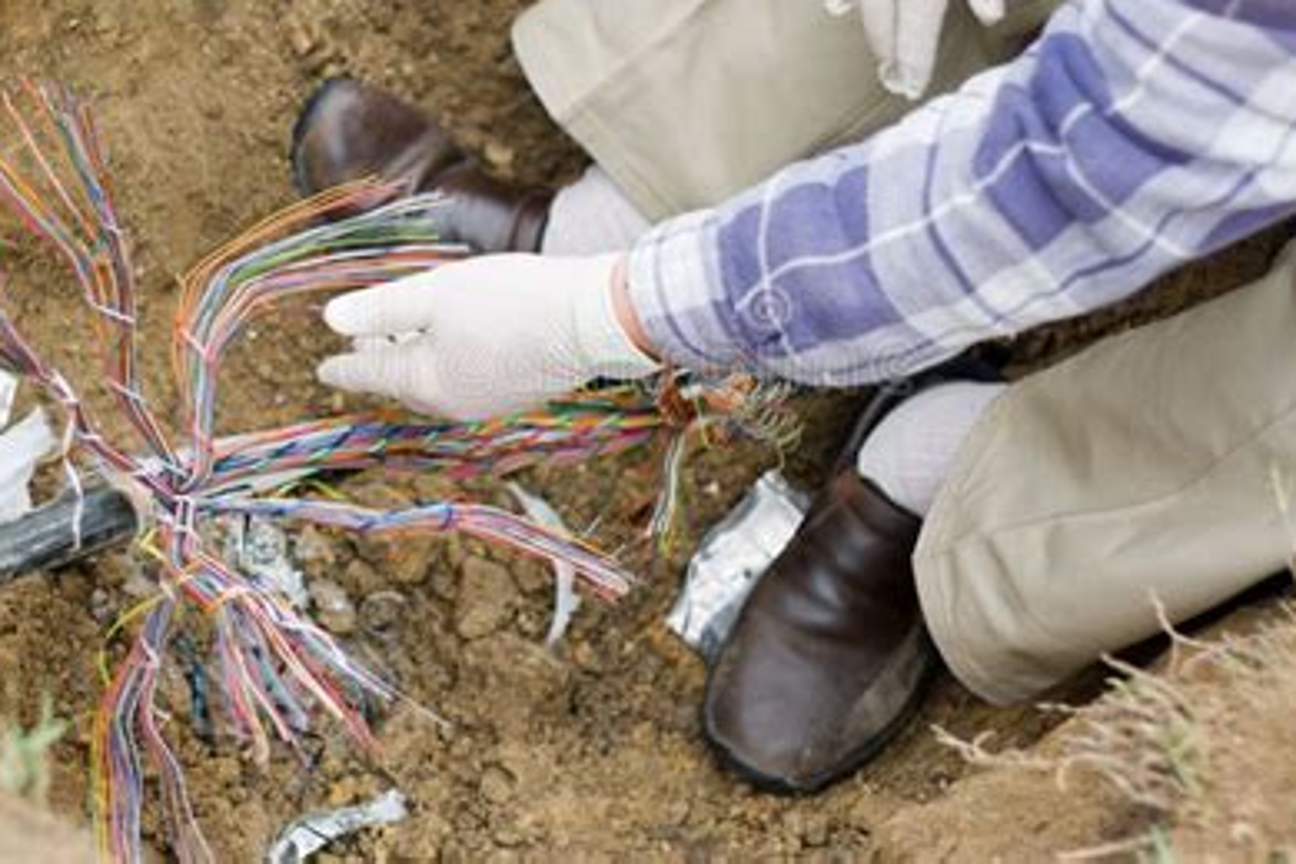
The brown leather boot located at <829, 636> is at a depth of 1.66 m.
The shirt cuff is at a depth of 1.40 m.
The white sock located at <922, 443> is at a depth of 1.64 m.
